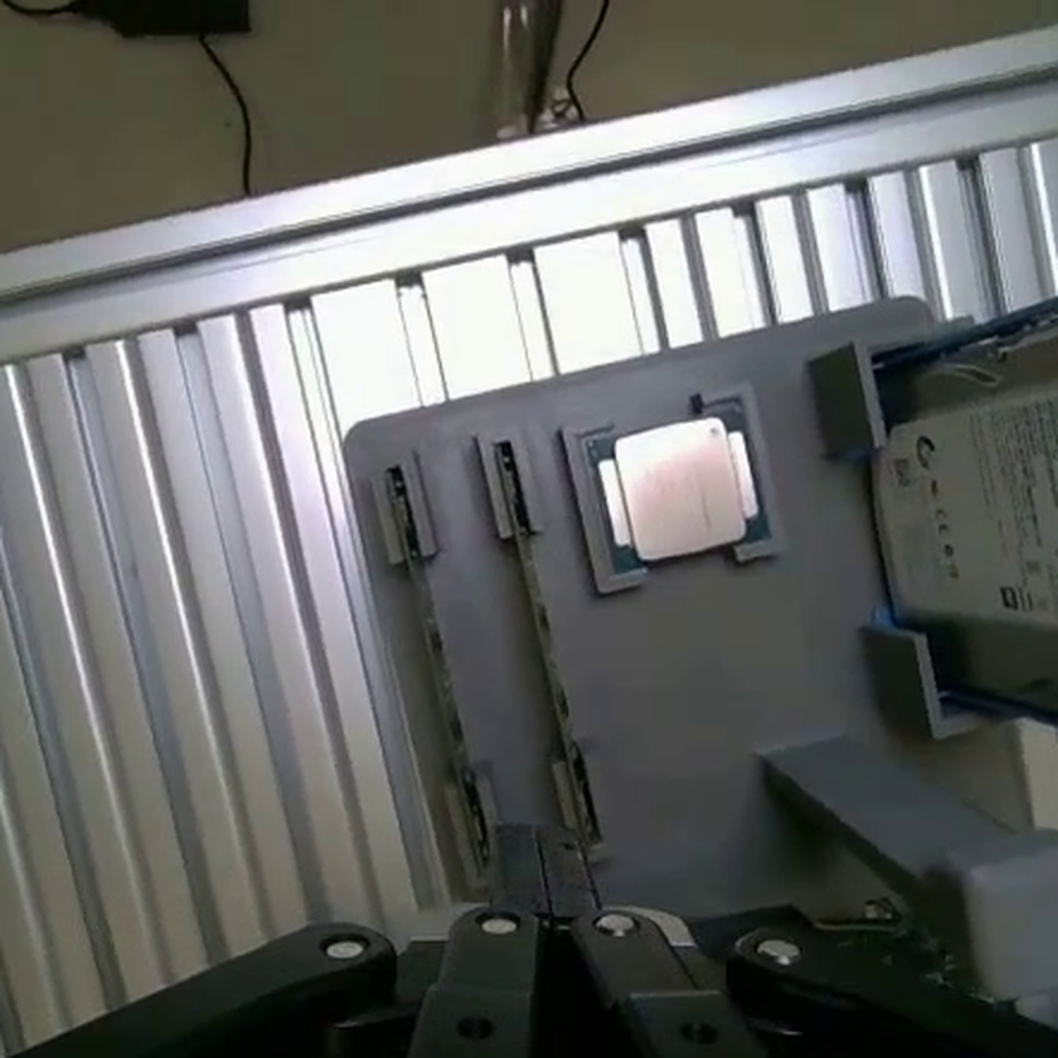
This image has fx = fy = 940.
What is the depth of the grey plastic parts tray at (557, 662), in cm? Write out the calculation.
Real span ≈ 17.0 cm
Edge pixels: (407, 707), (882, 599)
Apparent span = sqrt((882 - 407)^2 + (707 - 599)^2) = 487 px
Depth = focal length * real span / apparent span = 940 * 17.0 / 487 = 32.8 cm
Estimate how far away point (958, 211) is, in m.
0.327
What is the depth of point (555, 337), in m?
0.327
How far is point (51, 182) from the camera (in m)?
1.140
